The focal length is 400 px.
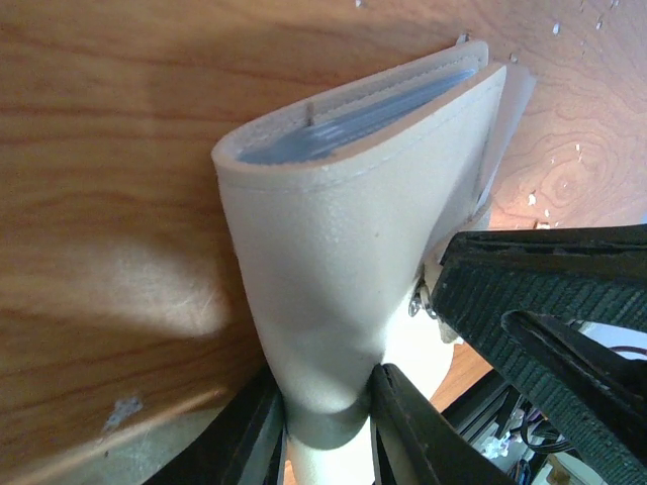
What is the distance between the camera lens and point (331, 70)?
70 mm

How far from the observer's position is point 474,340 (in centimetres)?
8.6

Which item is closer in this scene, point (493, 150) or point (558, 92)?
point (493, 150)

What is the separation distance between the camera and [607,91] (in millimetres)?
192

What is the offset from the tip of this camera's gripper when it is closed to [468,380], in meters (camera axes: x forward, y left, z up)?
(0.146, -0.090, -0.049)

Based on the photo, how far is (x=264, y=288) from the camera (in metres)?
0.065

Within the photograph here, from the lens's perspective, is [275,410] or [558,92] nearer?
[275,410]

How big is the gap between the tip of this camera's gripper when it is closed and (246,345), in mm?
24

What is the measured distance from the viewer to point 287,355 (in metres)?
0.073

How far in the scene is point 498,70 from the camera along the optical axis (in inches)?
3.47

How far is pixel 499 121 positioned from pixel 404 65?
0.058m

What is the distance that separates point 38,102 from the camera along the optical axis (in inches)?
1.73

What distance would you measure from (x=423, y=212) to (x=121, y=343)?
60 mm

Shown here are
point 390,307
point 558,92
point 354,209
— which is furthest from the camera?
point 558,92

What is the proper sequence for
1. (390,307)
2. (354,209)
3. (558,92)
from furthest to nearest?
1. (558,92)
2. (390,307)
3. (354,209)

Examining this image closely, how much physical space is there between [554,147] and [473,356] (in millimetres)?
120

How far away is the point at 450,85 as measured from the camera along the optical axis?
8.9cm

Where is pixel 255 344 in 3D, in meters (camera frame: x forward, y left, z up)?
(0.087, 0.014, -0.022)

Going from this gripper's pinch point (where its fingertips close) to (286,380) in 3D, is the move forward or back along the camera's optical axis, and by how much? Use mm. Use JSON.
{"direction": "back", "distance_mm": 18}

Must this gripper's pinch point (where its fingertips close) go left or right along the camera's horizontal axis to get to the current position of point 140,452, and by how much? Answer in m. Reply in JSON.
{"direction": "left", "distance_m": 0.037}

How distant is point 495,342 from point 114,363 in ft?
0.240

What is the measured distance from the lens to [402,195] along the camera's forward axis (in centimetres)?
7.0

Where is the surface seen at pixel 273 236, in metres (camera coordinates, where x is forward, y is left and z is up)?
(0.058, 0.007, 0.001)

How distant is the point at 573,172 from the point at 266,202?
215 millimetres

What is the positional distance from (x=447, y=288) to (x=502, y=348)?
17 millimetres

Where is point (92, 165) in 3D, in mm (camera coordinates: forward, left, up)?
(50, 29, 10)
